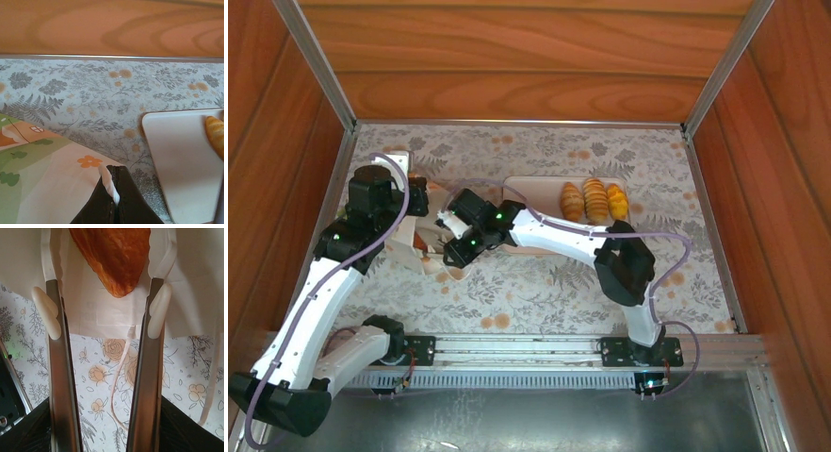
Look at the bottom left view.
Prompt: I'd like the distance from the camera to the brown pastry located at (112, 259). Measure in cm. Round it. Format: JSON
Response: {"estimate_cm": 15}

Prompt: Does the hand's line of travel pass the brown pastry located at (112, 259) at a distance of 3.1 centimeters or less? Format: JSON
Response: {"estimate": false}

